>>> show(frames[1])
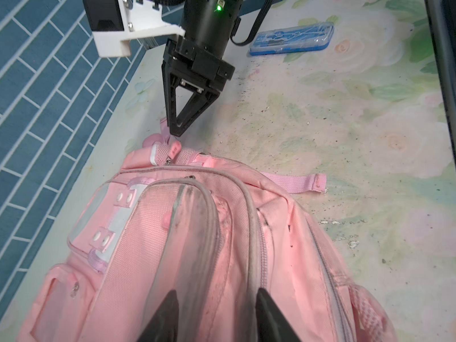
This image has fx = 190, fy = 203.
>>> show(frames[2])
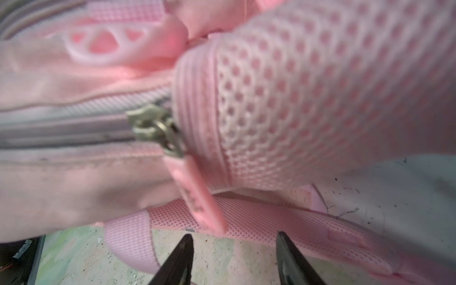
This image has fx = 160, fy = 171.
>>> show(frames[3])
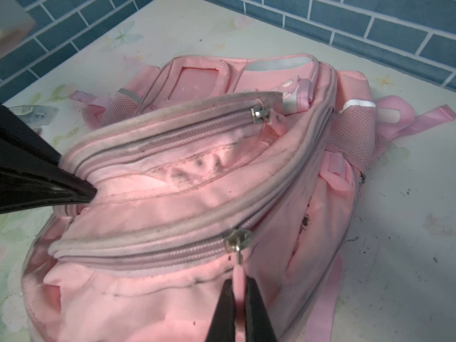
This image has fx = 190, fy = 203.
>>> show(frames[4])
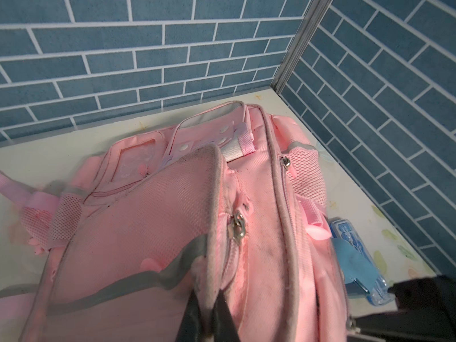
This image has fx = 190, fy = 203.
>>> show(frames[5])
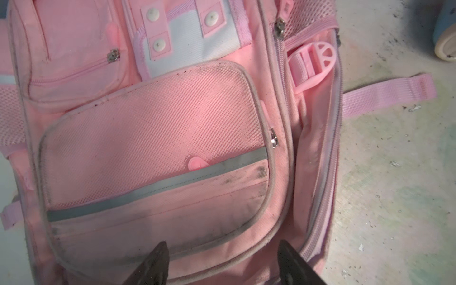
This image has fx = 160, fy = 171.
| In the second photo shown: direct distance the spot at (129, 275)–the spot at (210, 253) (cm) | 13.5 |
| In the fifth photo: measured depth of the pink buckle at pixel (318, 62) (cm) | 12.5 |
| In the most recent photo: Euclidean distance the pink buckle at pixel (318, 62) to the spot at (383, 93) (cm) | 11.6 |
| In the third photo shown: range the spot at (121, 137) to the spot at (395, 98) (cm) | 37.6 |
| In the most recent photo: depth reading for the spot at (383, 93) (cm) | 17.7 |
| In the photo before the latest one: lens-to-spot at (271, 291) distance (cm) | 10.8 |
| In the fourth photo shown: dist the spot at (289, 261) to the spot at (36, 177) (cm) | 44.7 |
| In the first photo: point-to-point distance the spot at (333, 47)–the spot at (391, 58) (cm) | 9.4 |
